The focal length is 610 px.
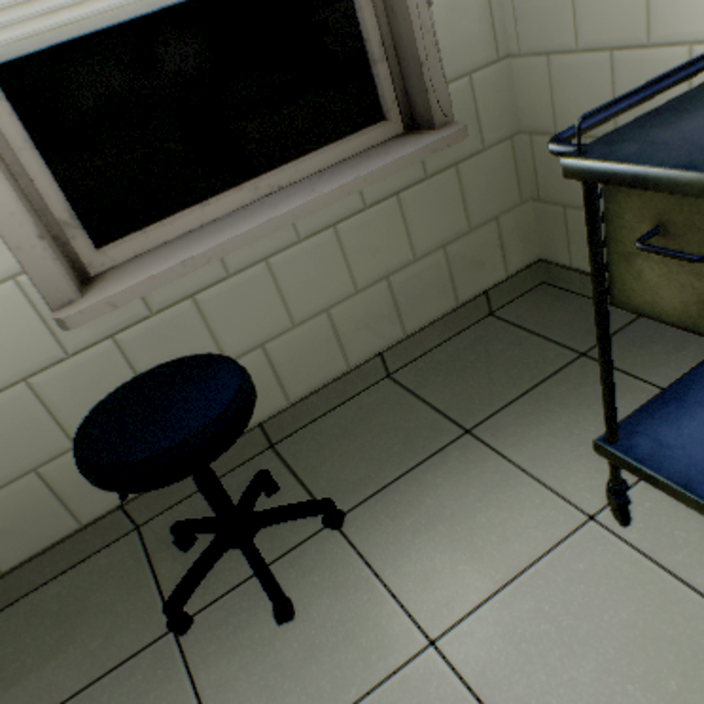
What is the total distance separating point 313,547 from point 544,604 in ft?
2.13

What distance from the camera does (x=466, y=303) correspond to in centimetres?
233

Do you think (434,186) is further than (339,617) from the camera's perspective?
Yes

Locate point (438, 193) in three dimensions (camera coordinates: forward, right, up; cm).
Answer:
(212, 31, 54)

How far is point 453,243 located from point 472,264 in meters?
0.13

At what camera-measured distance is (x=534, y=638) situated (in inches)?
48.9

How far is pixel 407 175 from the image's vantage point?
6.71 ft

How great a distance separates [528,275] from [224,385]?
1491 millimetres

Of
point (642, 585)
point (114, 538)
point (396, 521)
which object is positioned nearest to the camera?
point (642, 585)

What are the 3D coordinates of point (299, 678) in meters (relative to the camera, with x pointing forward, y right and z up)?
(1.34, -0.12, -0.75)

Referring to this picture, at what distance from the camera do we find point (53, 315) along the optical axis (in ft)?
5.38

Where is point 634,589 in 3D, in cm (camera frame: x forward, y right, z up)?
(126, 62, -52)

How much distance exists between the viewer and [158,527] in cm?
195

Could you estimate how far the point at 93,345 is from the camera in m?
1.76

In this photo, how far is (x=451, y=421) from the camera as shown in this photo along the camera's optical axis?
6.33 feet

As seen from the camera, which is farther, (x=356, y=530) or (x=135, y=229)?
(x=135, y=229)

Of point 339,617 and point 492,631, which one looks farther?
point 339,617

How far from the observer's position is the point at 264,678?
4.51ft

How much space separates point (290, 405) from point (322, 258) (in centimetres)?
52

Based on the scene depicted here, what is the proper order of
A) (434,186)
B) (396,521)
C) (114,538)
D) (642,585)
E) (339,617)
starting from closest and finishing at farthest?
(642,585), (339,617), (396,521), (114,538), (434,186)

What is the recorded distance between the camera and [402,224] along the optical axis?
2.10 meters

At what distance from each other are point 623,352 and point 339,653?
50.9 inches

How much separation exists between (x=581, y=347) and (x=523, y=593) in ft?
3.23
